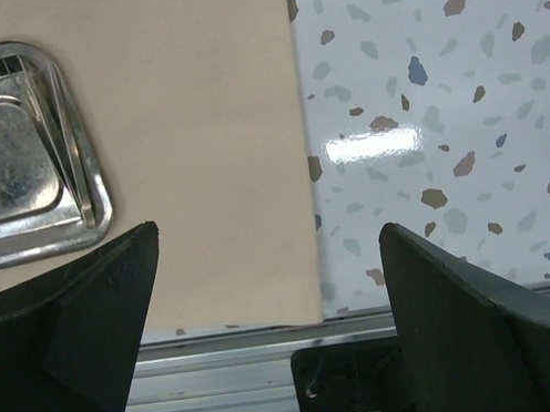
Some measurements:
1. Would the tool's pointing direction hit within 47 millimetres of the smooth tan cloth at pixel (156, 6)?
No
